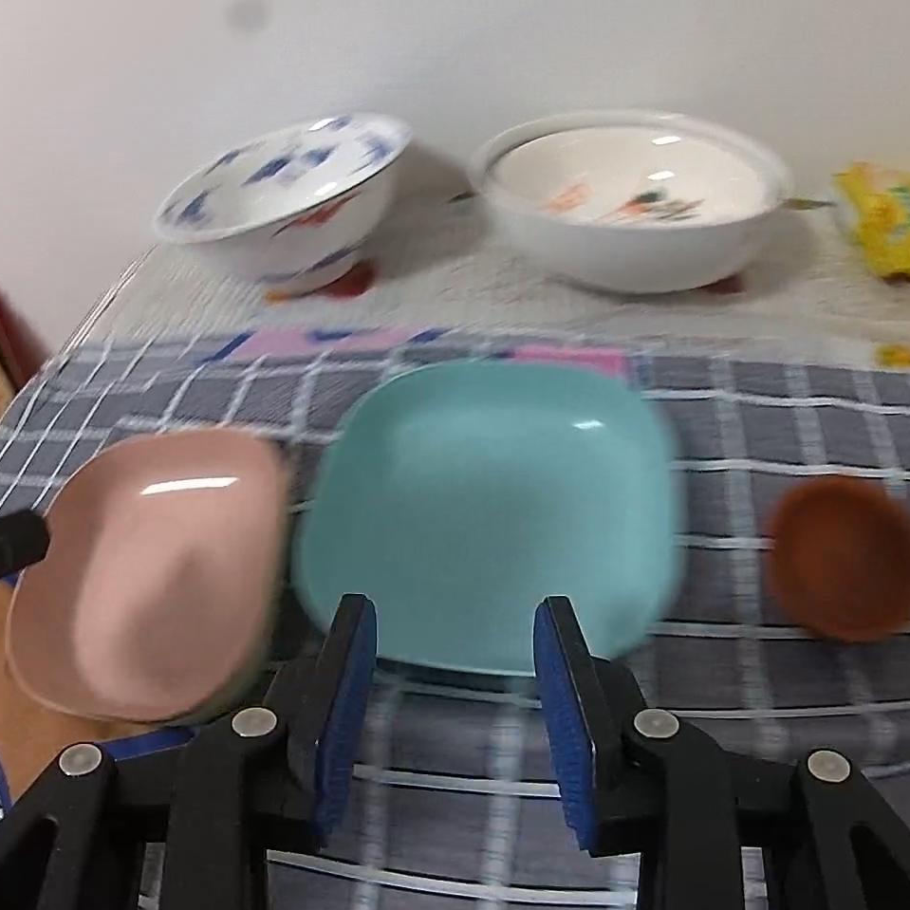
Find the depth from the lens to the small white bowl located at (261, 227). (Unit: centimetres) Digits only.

29.9

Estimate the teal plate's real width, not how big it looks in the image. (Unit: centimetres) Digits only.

14.2

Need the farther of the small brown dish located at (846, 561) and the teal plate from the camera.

teal plate

